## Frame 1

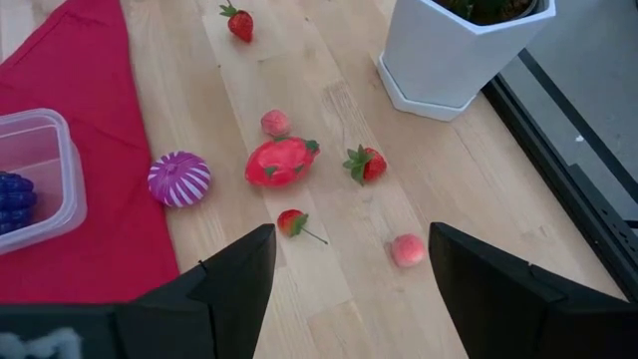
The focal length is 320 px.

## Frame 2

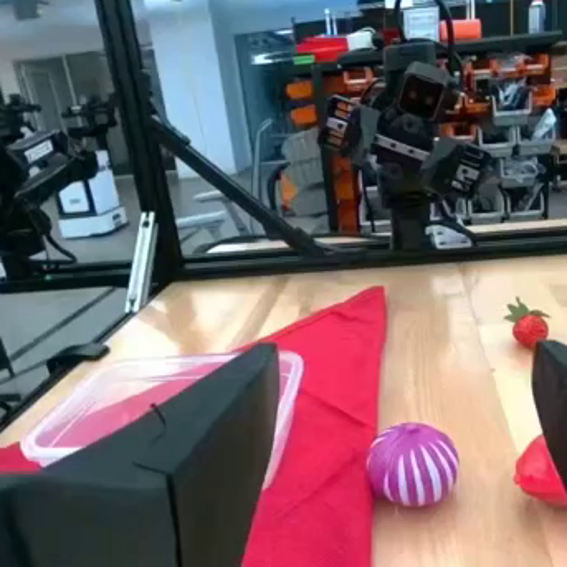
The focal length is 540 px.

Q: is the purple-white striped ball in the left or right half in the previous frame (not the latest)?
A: left
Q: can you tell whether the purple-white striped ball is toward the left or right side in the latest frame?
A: right
